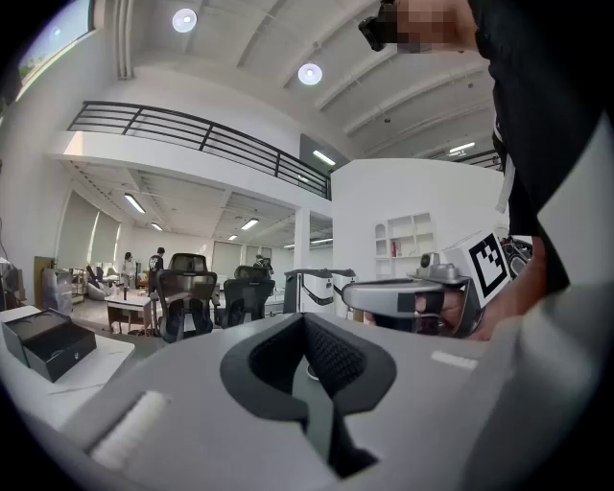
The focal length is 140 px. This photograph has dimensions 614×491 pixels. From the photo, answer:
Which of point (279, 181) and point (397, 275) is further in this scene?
point (279, 181)

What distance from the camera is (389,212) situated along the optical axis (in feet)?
7.789

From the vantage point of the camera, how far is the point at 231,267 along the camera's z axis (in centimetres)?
665.0

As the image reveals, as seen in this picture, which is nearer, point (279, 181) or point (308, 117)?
point (279, 181)

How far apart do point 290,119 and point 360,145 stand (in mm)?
3497

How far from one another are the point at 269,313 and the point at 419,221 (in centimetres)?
298.6

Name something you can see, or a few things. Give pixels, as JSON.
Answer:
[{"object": "box", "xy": [48, 345]}]

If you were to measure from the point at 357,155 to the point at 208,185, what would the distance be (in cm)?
534.3

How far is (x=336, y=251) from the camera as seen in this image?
3.285 metres

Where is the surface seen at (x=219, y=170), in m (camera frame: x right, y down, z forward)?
(-1.342, -1.168, 2.002)

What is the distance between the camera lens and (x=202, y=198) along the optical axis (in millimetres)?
2853

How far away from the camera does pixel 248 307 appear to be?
1393mm

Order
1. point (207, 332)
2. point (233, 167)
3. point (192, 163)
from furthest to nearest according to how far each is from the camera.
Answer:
point (233, 167), point (192, 163), point (207, 332)

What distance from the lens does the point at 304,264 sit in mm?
2874

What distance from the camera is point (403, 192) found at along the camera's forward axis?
2.190 m

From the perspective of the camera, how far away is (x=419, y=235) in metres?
1.910

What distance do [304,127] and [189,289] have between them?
4508mm

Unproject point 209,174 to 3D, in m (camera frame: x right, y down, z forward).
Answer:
(-1.456, -1.076, 1.916)
